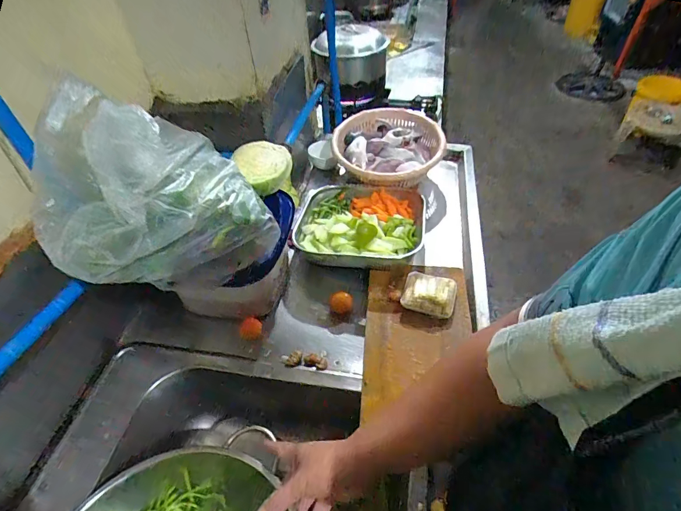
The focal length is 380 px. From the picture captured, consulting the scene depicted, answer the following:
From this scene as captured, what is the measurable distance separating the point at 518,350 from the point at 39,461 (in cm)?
66.2

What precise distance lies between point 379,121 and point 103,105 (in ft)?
2.38

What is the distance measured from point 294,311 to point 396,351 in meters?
0.20

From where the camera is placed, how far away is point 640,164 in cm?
45.7

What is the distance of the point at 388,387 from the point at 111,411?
1.447 feet

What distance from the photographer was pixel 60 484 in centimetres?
53.4

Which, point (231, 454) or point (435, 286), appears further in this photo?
point (435, 286)

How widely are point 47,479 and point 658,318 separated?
28.61 inches

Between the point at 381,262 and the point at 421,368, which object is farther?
the point at 381,262

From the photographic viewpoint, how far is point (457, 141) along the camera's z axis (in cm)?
101.0

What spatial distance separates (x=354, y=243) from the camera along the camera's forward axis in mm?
729

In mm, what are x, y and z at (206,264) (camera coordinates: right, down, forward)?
(-167, 11, 471)

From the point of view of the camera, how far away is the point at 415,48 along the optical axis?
1677 millimetres

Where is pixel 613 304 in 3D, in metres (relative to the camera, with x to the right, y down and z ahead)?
(0.155, 0.028, 0.214)

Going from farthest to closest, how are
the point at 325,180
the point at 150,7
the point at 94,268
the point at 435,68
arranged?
the point at 435,68
the point at 325,180
the point at 150,7
the point at 94,268

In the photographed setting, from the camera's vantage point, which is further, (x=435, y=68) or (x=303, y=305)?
(x=435, y=68)

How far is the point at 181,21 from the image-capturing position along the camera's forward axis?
1.986 ft

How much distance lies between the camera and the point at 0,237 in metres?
0.49

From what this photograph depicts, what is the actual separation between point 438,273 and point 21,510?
2.362ft

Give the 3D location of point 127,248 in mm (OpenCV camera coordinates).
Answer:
(-206, -7, 366)

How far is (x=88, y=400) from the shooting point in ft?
1.96

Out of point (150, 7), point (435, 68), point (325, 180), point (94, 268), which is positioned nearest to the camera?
point (94, 268)

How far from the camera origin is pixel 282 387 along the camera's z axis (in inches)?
24.70
